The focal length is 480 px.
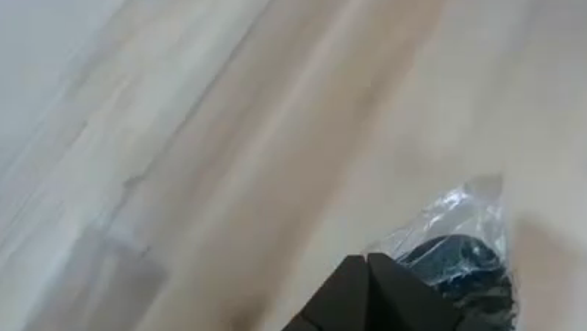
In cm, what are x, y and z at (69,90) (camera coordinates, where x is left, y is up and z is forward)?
(9.3, 3.1, 20.7)

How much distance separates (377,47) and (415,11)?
3.1 centimetres

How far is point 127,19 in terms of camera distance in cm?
21.9

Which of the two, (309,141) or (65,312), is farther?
(309,141)

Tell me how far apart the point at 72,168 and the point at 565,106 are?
241 millimetres

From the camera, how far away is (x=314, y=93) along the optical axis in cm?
22.4

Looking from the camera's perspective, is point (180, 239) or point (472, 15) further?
point (472, 15)

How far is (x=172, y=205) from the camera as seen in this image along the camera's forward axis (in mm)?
201

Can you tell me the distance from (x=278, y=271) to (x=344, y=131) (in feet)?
0.232

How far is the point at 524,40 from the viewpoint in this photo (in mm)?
251

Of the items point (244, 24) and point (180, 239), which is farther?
point (244, 24)

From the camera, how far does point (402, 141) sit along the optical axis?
8.85 inches

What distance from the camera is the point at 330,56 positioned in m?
0.230

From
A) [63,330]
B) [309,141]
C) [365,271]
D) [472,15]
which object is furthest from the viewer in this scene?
[472,15]

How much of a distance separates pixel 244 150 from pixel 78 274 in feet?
0.271

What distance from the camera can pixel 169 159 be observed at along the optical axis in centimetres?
20.6

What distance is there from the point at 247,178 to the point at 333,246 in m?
0.047

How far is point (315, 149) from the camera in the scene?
217mm

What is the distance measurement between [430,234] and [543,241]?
0.060 m

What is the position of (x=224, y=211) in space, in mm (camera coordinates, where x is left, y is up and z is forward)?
(29, -20, 204)

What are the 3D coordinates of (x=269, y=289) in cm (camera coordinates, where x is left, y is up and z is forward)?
(1.0, -5.2, 19.8)

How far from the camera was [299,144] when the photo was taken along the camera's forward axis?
216 mm

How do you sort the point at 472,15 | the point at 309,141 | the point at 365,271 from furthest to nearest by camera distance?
1. the point at 472,15
2. the point at 309,141
3. the point at 365,271
